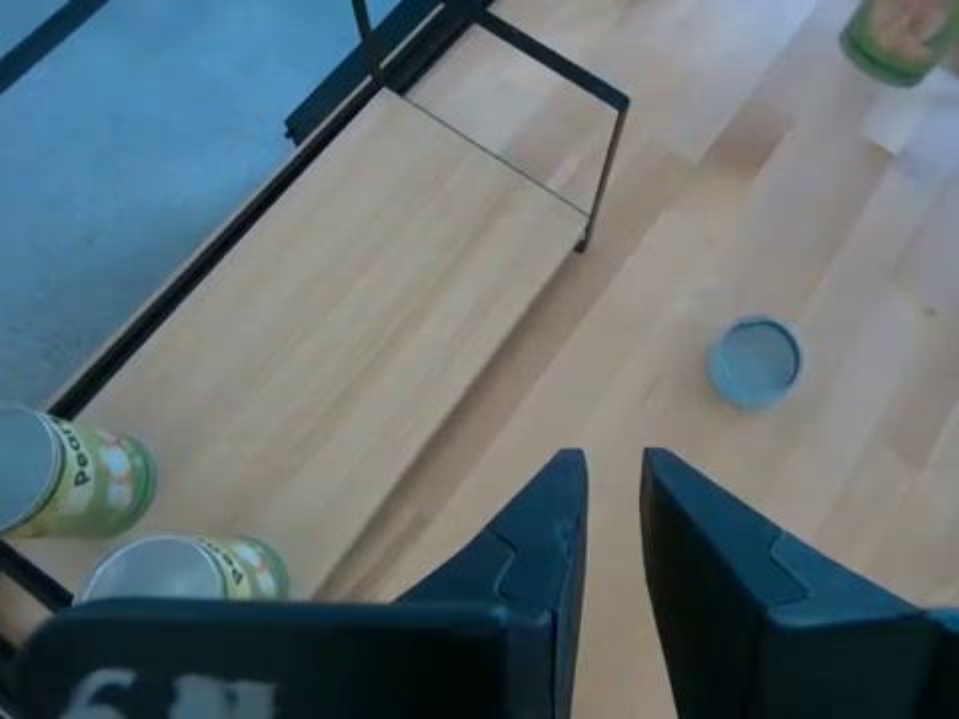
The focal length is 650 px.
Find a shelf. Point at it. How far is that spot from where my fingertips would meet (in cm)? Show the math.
Where the fingertips would meet: at (609, 479), depth ≈ 11.0 cm
Shelf: at (366, 300), depth ≈ 45.9 cm
Ahead = object depth − fingertip depth = 45.9 − 11.0 = 34.9 cm
Right of the fingertips ≈ -14.0 cm
Down from the fingertips ≈ -6.6 cm
Total distance = √(ahead² + right² + down²) = √(34.9² + (-14.0)² + (-6.6)²) = 38.2 cm
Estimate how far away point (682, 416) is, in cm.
50.0
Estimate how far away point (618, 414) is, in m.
0.50
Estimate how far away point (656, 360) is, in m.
0.51
